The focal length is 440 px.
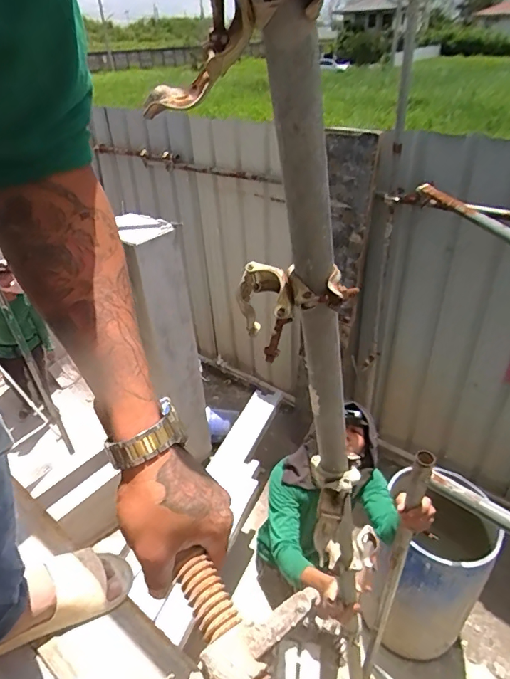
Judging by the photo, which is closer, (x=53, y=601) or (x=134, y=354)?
(x=134, y=354)

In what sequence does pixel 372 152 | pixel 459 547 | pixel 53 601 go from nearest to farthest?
pixel 53 601 → pixel 459 547 → pixel 372 152

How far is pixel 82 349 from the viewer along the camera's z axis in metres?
0.330

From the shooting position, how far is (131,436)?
323 millimetres

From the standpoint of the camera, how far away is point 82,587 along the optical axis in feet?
2.491

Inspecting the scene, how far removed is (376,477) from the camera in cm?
157.8

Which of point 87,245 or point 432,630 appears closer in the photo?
point 87,245

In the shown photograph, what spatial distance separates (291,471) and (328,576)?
443 mm

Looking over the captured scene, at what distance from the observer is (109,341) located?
329 mm

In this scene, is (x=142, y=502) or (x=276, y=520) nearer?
(x=142, y=502)

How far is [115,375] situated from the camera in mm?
327

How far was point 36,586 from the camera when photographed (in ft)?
2.397

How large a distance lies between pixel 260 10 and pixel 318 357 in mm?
398

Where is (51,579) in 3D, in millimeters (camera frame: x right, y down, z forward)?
(-346, 409, 747)

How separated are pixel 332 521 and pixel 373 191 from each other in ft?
7.055

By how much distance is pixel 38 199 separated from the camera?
0.314 meters

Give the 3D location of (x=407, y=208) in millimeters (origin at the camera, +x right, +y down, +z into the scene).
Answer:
(819, -704, 2362)

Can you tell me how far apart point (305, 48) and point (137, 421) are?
1.131ft

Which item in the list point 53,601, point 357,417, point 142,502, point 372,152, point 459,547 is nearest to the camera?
point 142,502

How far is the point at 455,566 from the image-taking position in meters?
1.894

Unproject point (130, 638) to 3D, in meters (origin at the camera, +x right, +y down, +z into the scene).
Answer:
(-0.209, 0.502, 0.737)

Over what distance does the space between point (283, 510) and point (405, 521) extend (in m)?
0.552

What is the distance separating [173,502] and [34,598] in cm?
58.2
